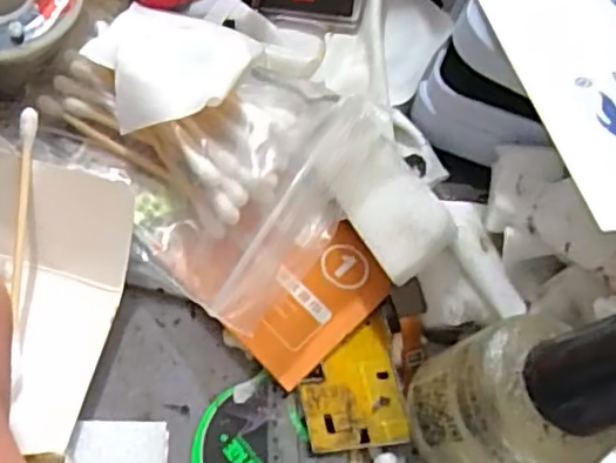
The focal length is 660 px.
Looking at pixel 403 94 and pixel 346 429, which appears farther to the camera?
pixel 403 94

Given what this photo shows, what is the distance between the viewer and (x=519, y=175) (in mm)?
179

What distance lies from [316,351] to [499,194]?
0.201 ft

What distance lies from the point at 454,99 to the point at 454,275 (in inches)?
1.87

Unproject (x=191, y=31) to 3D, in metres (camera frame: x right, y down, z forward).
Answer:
(-0.036, -0.061, 0.196)

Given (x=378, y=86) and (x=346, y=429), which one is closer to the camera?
(x=346, y=429)

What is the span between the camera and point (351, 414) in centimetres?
17.2

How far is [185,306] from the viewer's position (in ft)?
0.595

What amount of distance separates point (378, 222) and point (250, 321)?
0.043m

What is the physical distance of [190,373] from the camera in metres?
0.174

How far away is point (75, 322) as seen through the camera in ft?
0.556

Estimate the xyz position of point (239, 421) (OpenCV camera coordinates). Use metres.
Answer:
(-0.018, 0.047, 0.170)

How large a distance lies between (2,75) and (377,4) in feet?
0.408

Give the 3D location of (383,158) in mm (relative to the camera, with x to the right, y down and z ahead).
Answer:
(19, -20, 185)

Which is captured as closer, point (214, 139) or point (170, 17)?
point (214, 139)

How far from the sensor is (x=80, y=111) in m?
0.195

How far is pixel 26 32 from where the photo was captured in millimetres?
185

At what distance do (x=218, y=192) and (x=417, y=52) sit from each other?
0.083 meters

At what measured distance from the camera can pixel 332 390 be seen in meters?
0.173

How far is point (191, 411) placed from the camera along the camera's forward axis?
0.170m

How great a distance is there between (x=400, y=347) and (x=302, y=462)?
39mm
